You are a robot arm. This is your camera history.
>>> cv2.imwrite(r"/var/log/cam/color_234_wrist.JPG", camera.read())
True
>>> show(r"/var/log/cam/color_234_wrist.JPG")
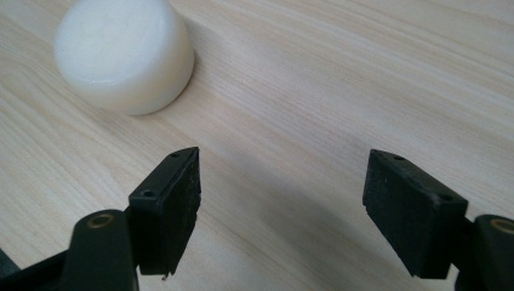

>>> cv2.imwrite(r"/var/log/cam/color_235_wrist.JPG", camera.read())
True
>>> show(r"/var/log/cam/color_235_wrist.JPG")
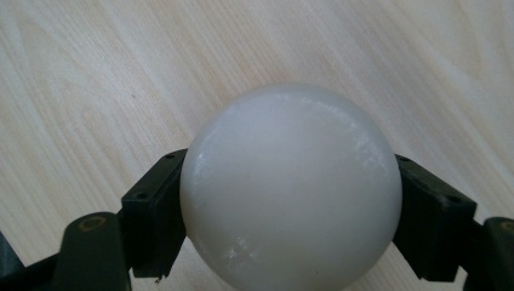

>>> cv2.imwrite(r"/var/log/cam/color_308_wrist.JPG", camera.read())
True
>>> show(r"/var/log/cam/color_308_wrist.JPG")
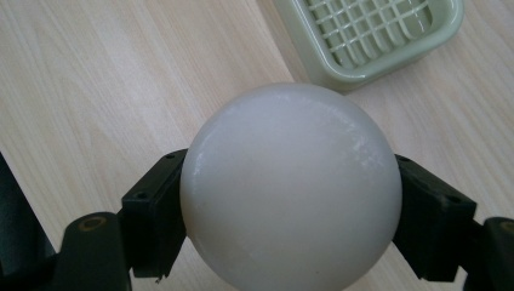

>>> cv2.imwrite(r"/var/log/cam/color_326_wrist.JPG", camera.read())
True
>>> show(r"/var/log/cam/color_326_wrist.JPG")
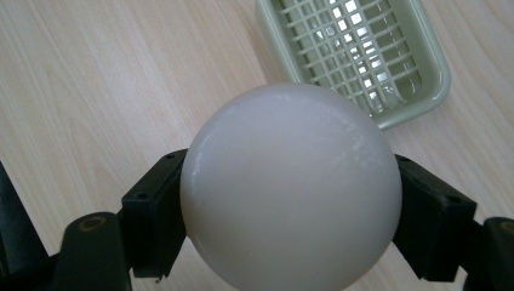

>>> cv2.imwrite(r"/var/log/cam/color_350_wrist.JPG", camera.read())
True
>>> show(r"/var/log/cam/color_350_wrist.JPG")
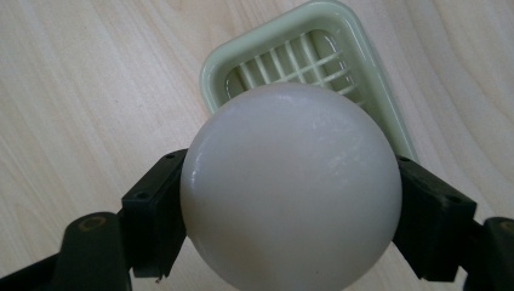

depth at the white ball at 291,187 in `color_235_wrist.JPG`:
7 centimeters
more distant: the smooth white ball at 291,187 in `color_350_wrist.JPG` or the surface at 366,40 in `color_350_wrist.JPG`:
The surface at 366,40 in `color_350_wrist.JPG`
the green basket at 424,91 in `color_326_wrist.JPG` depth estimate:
15 centimeters
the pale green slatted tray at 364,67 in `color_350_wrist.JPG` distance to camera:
12 centimeters
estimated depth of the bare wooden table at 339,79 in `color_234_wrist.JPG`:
14 centimeters
